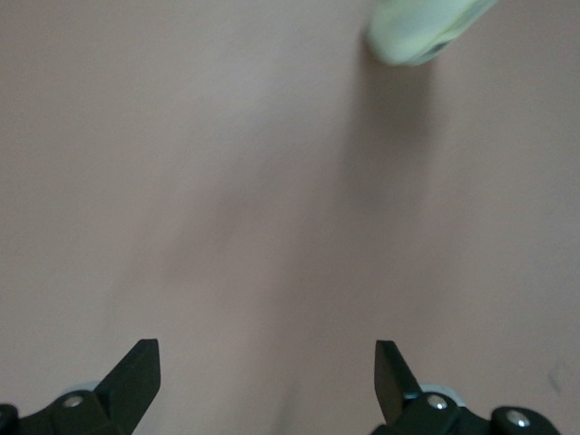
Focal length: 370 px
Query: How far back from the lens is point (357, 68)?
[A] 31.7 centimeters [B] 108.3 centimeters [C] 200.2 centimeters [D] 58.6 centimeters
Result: A
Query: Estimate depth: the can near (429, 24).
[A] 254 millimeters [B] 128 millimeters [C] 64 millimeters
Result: A
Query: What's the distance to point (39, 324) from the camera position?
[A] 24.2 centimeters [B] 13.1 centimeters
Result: A
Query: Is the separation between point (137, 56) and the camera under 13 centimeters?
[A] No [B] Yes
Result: A
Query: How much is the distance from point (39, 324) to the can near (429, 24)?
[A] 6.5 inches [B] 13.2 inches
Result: B
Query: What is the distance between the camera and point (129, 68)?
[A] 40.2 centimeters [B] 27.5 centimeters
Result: B
